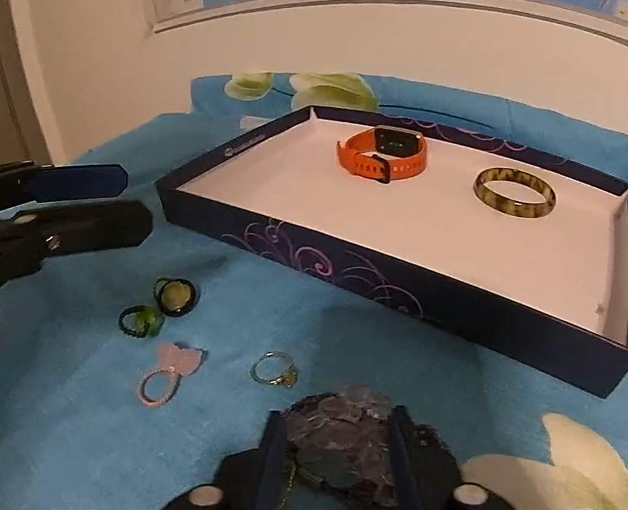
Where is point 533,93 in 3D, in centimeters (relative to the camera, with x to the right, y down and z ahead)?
(20.6, -16.6, 32.2)

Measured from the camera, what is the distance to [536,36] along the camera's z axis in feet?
0.95

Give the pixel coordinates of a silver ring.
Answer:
(274, 372)

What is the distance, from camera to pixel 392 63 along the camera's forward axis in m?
0.40

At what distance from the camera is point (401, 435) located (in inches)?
3.59

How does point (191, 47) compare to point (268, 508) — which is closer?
point (268, 508)

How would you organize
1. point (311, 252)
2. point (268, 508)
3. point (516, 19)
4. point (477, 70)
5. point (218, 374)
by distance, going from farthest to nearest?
point (477, 70), point (516, 19), point (311, 252), point (218, 374), point (268, 508)

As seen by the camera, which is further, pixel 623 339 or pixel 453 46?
pixel 453 46

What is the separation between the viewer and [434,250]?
22.0cm

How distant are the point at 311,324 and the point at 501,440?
0.10 m

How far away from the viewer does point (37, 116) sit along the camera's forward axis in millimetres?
1036

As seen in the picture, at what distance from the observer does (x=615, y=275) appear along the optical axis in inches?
7.41

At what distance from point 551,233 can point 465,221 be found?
5.9cm

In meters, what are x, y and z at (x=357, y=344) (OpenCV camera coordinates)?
(0.019, 0.039, 0.171)

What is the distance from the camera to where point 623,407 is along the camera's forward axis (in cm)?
12.4

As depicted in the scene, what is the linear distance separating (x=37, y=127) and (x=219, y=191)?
3.945 ft

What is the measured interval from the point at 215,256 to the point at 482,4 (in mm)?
336

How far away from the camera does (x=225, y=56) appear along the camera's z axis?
537 mm
